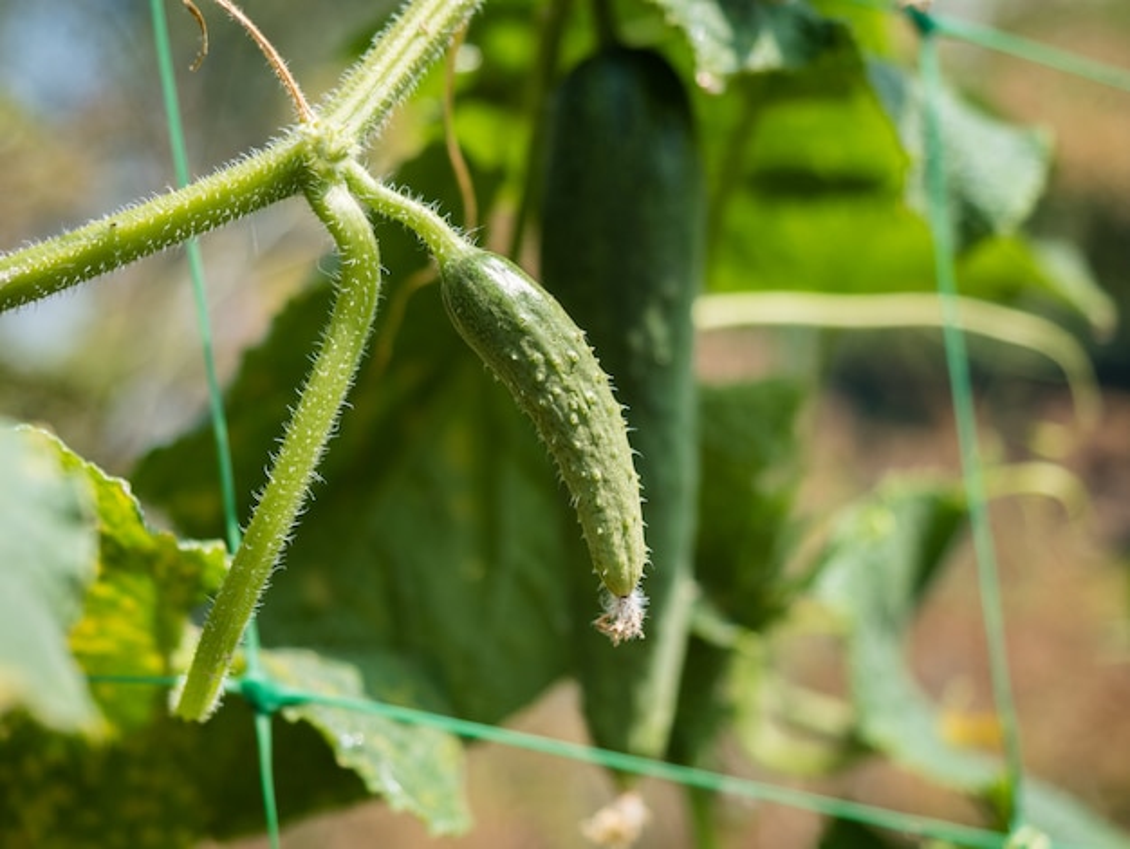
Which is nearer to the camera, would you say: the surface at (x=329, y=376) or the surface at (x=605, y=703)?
surface at (x=329, y=376)
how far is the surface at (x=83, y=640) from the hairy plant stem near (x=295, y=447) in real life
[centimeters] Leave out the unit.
9.3
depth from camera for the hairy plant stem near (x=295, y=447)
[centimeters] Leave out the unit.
34.3
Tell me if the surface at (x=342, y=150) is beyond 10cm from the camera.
yep
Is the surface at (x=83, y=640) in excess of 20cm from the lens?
yep
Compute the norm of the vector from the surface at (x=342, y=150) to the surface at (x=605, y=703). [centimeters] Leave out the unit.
14.4
